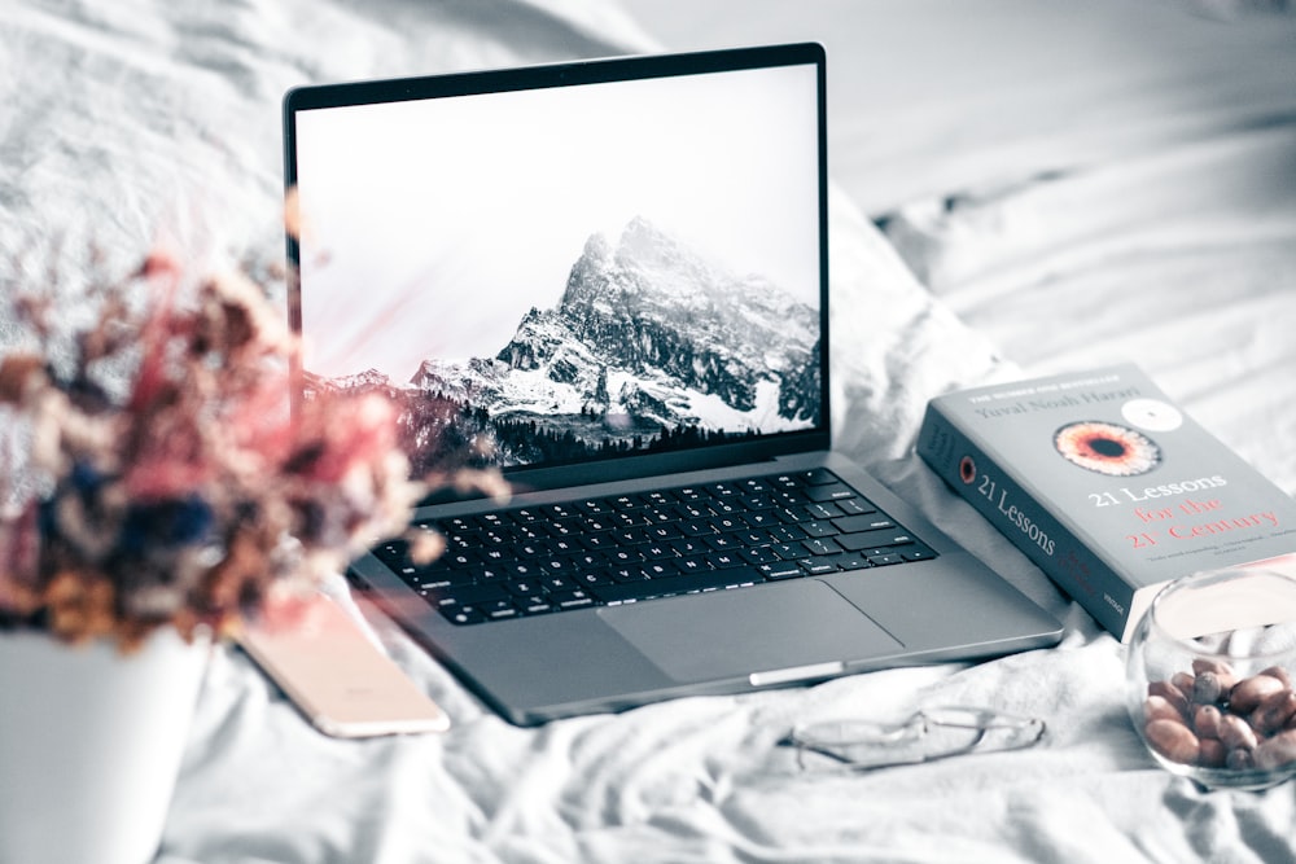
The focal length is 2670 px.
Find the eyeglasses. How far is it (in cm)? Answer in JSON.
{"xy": [911, 738], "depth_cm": 125.4}
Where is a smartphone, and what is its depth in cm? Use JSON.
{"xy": [340, 675], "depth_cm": 128.6}
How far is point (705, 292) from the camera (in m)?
1.511
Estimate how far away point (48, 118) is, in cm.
158.2
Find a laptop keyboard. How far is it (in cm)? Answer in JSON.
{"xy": [651, 547], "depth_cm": 141.1}
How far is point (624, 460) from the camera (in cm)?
149.6
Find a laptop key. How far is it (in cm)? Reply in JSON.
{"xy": [677, 584], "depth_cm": 137.4}
